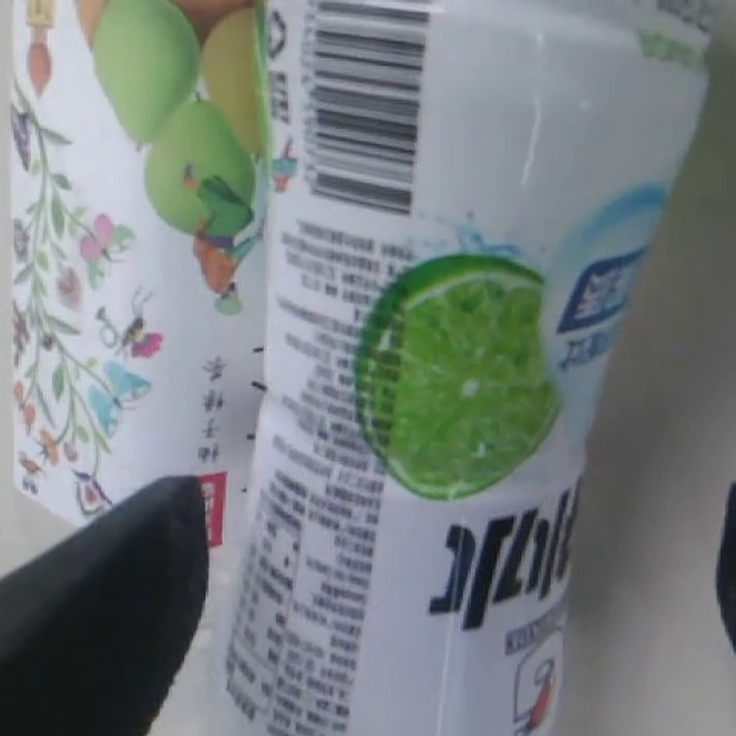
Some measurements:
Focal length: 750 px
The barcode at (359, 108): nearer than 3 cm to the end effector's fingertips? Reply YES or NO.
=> NO
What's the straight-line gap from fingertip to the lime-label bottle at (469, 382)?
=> 2.9 cm
